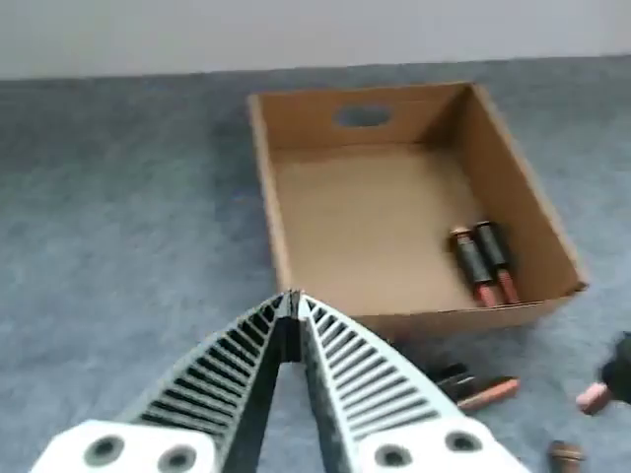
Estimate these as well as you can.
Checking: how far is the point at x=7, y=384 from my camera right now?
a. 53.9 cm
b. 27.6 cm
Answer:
b
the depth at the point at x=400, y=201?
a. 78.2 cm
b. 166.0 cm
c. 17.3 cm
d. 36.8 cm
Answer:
d
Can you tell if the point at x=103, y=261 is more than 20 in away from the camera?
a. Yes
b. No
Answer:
b
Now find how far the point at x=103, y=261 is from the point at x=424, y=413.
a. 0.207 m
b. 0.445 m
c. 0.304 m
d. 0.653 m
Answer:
c
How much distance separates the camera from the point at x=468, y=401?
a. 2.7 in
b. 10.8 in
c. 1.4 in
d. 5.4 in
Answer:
b
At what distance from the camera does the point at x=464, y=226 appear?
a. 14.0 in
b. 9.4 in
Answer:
a
